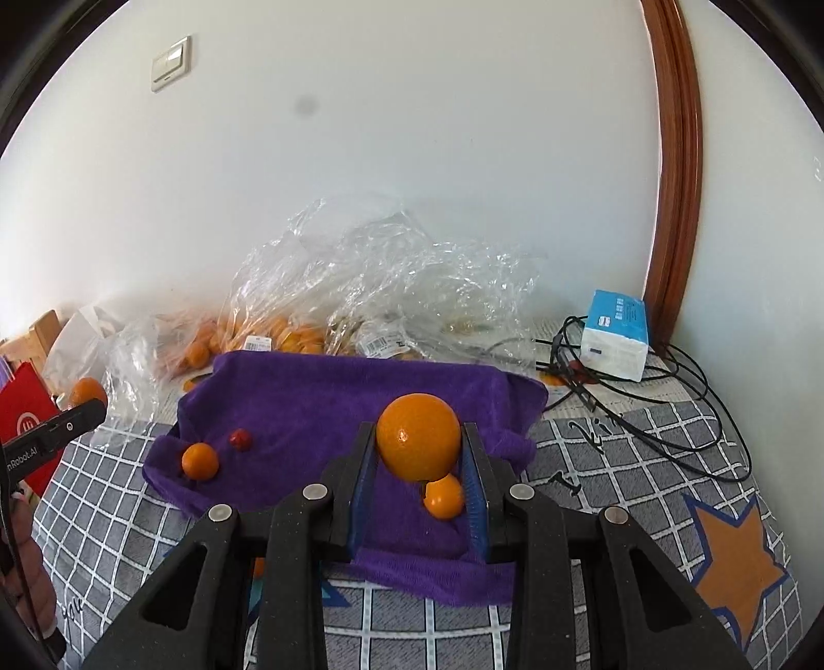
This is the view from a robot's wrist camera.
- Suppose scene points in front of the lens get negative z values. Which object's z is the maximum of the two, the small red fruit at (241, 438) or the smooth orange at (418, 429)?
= the smooth orange
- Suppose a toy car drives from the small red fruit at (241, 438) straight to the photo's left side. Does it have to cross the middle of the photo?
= no
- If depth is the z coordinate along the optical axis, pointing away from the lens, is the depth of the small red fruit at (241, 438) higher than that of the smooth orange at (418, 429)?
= yes
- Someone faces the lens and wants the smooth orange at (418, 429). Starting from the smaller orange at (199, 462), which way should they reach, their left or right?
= left
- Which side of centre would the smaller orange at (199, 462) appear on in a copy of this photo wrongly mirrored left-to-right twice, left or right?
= left
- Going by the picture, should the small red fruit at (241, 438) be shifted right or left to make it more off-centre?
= left
